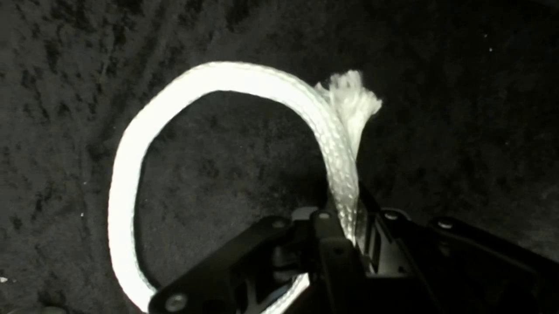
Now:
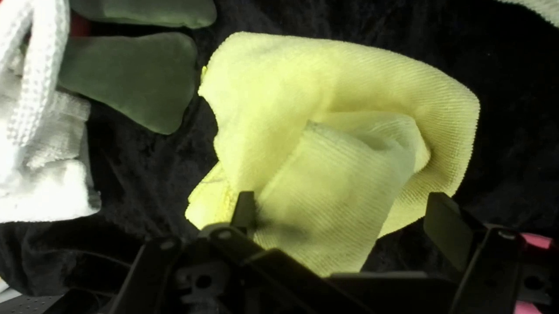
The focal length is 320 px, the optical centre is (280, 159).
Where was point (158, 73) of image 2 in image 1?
out of view
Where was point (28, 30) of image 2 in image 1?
out of view
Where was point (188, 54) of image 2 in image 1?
out of view
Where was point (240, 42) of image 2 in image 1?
out of view
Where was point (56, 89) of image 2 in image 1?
out of view
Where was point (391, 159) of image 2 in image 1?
out of view
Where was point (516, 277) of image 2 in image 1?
on the gripper
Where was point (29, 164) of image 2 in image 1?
out of view
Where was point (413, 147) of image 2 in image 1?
out of view
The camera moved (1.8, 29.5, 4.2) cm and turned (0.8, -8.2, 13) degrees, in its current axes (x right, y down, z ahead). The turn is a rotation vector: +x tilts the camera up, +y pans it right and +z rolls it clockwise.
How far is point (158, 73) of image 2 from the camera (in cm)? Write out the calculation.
Match in image 1: out of view, so can't triangulate
Estimated depth ≈ 19.8 cm
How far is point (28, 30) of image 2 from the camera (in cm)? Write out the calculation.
Match in image 1: out of view, so can't triangulate
Estimated depth ≈ 15.7 cm
